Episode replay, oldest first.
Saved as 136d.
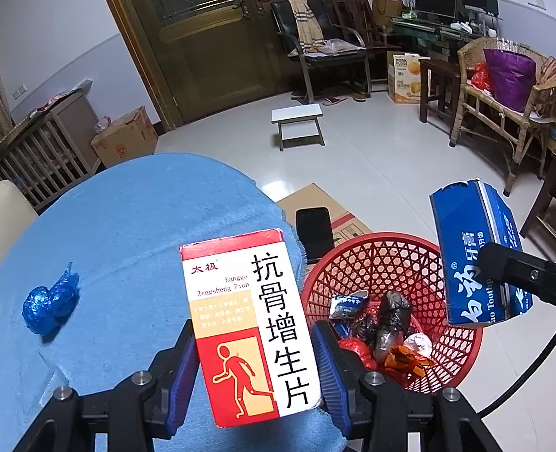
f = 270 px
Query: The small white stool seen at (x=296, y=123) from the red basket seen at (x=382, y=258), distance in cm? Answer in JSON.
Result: {"answer_cm": 134.3}
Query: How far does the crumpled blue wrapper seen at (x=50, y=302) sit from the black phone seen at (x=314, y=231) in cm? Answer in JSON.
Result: {"answer_cm": 48.7}
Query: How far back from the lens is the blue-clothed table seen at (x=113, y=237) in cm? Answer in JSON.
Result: {"answer_cm": 40.5}
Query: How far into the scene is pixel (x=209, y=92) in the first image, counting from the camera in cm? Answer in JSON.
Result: {"answer_cm": 228.3}
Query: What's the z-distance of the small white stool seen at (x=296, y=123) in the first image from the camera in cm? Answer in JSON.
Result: {"answer_cm": 155.1}
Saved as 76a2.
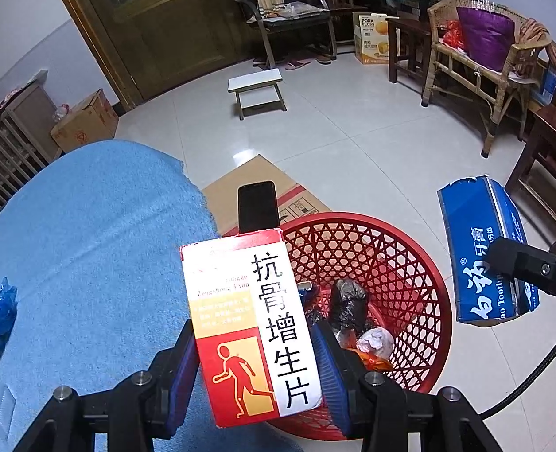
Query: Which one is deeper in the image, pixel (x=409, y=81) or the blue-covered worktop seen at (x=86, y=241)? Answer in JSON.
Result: {"answer": "pixel (x=409, y=81)"}
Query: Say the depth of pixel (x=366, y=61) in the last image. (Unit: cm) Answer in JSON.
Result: {"answer_cm": 179.1}
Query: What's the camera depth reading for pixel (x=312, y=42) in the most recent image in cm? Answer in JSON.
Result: {"answer_cm": 217.7}
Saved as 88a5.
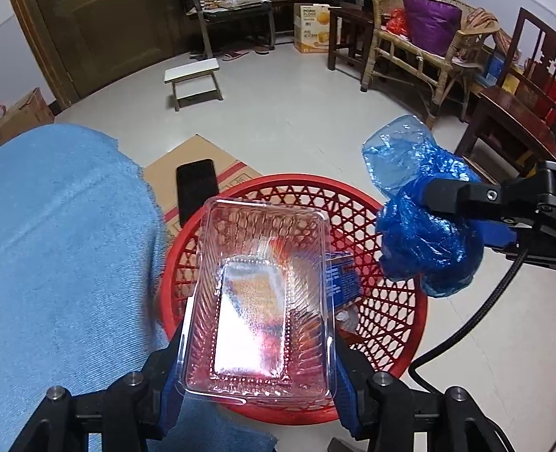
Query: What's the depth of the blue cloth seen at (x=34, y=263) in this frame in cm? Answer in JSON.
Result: {"answer_cm": 18.6}
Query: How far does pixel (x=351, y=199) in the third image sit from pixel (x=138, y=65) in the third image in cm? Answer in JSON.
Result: {"answer_cm": 249.3}
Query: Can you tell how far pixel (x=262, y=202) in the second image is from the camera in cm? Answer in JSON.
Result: {"answer_cm": 49.8}
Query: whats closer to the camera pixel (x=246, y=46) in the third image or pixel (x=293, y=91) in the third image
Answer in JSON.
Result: {"answer": "pixel (x=293, y=91) in the third image"}
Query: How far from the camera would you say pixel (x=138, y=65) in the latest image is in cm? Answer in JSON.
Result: {"answer_cm": 189.5}
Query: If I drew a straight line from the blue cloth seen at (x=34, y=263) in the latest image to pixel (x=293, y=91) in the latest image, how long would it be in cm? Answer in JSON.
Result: {"answer_cm": 156.0}
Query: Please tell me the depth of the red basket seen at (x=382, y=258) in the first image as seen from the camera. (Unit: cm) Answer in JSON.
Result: {"answer_cm": 37.9}
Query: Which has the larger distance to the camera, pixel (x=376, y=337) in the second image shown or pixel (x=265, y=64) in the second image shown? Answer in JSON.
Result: {"answer": "pixel (x=265, y=64) in the second image shown"}
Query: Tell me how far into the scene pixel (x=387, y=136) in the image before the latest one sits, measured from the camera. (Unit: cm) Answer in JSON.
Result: {"answer_cm": 122.8}
